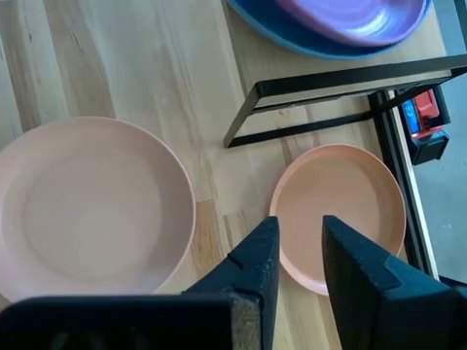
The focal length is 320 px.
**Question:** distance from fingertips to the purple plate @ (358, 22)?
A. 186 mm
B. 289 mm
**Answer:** A

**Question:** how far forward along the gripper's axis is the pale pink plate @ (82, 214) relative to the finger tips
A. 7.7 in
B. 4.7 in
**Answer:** A

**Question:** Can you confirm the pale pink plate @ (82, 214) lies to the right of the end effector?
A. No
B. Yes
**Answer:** A

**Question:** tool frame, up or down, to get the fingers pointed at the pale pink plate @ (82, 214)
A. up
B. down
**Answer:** B

